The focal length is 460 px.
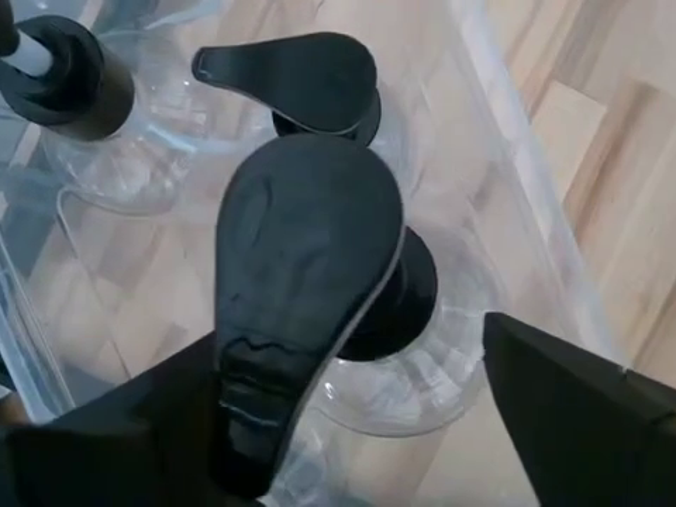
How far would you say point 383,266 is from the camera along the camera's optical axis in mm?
71

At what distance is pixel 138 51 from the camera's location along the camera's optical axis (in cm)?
28.8

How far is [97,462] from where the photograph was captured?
1.79 inches

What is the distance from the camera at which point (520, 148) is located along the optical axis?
30.0cm

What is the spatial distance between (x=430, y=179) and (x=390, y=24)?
10.3 centimetres

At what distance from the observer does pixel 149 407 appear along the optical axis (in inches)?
2.44

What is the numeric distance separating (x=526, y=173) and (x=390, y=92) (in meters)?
0.104

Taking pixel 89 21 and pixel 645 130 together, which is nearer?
pixel 89 21

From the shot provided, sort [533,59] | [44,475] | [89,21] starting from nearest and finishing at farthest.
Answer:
1. [44,475]
2. [89,21]
3. [533,59]

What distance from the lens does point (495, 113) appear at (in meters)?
0.299

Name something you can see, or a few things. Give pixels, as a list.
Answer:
- small clear bottle [364,331]

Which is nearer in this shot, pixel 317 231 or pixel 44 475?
pixel 44 475

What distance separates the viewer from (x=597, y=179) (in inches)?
11.89

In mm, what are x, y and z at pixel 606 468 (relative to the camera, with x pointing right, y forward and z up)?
(39, 66, -31)

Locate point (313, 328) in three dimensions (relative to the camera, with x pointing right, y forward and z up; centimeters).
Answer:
(-0.4, 7.1, -1.2)

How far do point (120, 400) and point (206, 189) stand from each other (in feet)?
0.801

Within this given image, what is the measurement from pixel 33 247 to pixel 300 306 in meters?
0.292

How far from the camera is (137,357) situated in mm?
296
